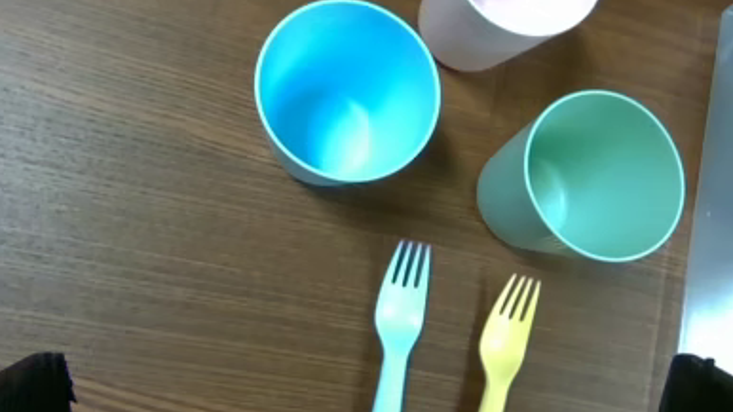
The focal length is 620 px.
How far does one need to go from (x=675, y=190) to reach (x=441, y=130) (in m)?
0.12

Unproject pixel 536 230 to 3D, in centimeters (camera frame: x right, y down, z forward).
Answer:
(7.7, 1.1, 28.2)

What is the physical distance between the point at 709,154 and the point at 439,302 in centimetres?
19.3

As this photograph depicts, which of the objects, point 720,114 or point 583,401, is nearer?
point 583,401

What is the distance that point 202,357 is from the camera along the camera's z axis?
305 mm

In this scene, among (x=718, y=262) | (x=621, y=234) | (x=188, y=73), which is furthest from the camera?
(x=718, y=262)

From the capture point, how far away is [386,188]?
0.34 meters

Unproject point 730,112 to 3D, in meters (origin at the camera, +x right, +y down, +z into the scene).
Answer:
(0.216, -0.055, 0.360)

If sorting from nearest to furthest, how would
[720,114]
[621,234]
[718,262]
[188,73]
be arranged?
[621,234] < [188,73] < [718,262] < [720,114]

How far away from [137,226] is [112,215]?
13mm

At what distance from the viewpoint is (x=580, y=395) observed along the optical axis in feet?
1.13

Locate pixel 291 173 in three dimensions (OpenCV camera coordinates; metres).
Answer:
(-0.039, -0.017, 0.322)

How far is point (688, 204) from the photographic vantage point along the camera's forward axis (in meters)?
0.37

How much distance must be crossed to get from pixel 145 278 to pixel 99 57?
115 millimetres

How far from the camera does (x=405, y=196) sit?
0.34m

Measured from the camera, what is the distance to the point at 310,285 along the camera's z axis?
320 mm

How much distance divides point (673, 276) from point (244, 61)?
276mm

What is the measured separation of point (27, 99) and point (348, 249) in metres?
0.18

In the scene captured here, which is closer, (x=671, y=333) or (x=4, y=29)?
(x=4, y=29)

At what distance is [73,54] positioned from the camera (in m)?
0.31

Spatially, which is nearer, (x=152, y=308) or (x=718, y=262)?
(x=152, y=308)

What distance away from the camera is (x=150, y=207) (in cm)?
30.8

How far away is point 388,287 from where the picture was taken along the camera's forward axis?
32.5cm
